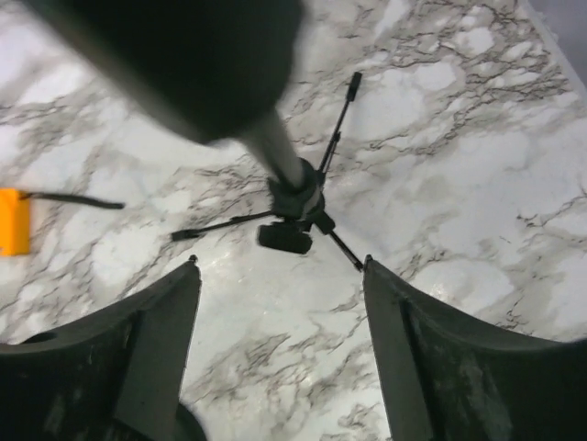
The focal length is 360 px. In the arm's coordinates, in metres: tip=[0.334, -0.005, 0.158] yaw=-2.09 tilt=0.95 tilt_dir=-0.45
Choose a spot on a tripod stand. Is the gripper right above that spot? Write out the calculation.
Tripod stand: at (294, 241)
Spot straight below the gripper: (306, 260)
Offset right in the image ≈ -0.002 m
Offset up in the image ≈ 0.013 m
Image right, in the arm's axes = (cos(yaw), sin(yaw)) = (cos(-2.09), sin(-2.09)) = (-0.496, -0.868)
Image up, in the arm's axes = (-sin(yaw), cos(yaw)) = (0.868, -0.496)
Move = offset right × image right + offset up × image up = -0.002 × (-0.496, -0.868) + 0.013 × (0.868, -0.496) = (0.012, -0.005) m
New position = tip + move = (0.334, -0.005) + (0.012, -0.005) = (0.346, -0.010) m
Distance to move = √(0.012² + (-0.005)²) = 0.013 m
Lined up (within 0.02 m)? 0.013 < 0.02, so yes
